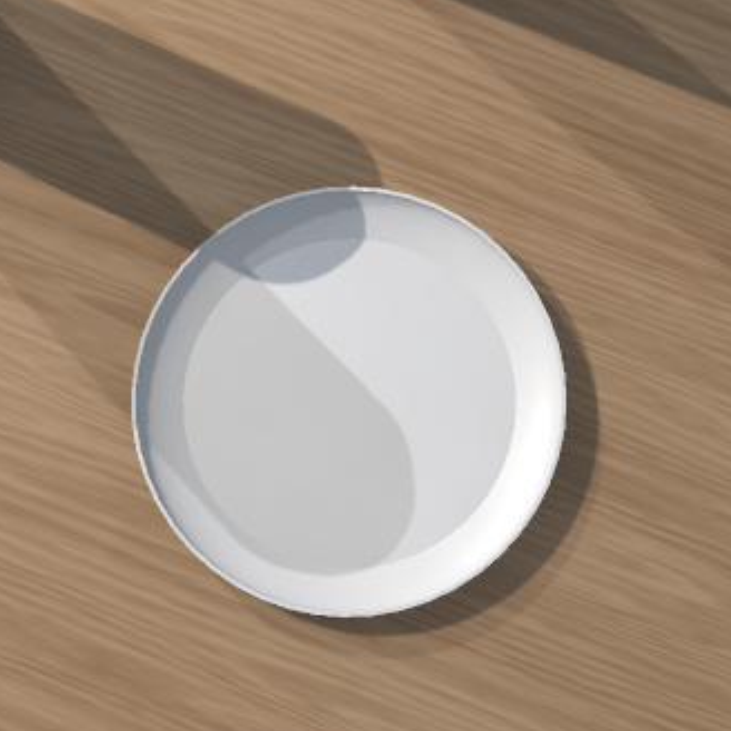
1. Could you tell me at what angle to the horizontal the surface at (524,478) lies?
25°.
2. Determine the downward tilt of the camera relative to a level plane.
81°.
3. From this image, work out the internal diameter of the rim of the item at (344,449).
13.0 cm.
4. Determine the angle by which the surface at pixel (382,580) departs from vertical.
69°.
